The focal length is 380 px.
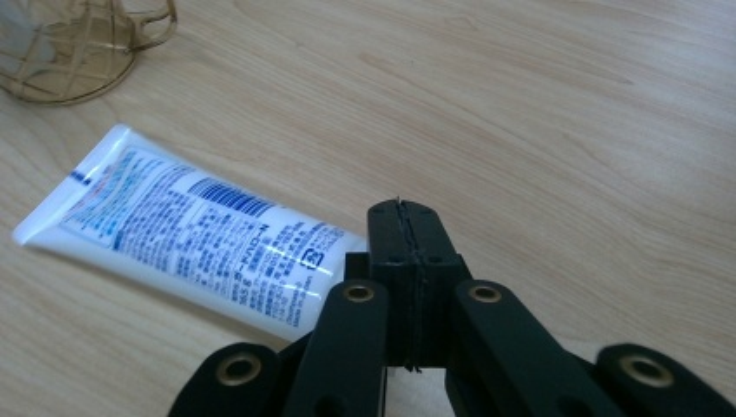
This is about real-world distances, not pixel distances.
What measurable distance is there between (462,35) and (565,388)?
21.9 centimetres

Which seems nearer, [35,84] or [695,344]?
[695,344]

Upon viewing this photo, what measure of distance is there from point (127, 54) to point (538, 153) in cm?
21.5

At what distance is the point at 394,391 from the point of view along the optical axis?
131mm

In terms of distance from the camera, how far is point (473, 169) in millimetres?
178

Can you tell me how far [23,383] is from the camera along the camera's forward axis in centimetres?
12.8

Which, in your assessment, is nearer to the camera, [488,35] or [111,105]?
[111,105]

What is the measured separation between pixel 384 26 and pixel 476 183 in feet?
0.385

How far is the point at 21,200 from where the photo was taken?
16.1 cm

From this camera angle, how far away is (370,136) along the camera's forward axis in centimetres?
18.5

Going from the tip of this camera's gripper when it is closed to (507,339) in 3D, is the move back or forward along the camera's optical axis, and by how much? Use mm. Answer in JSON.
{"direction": "back", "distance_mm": 54}

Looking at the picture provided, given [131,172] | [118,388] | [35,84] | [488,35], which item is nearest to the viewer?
[118,388]

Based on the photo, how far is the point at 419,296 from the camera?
0.077 metres

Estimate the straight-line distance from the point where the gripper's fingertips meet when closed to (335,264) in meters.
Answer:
0.024

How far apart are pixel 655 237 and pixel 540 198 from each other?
50 millimetres

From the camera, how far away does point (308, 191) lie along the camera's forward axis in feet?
0.553

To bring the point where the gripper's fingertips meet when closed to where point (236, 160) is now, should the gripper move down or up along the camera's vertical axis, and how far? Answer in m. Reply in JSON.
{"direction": "up", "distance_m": 0.029}

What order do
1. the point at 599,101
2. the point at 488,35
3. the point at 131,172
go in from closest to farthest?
the point at 131,172 → the point at 599,101 → the point at 488,35

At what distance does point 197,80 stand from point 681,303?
24.5 centimetres

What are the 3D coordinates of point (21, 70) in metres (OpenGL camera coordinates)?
(-0.156, 0.062, -0.169)

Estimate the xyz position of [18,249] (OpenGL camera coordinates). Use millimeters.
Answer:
(-141, -17, -151)

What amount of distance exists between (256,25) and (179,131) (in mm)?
86

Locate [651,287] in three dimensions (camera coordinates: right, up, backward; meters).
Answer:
(0.116, -0.032, -0.152)

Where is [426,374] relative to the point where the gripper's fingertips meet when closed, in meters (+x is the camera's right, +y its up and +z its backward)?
(0.012, -0.051, -0.018)

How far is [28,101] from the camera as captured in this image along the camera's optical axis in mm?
184

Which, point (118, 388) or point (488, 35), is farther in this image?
point (488, 35)

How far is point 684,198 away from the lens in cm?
17.3
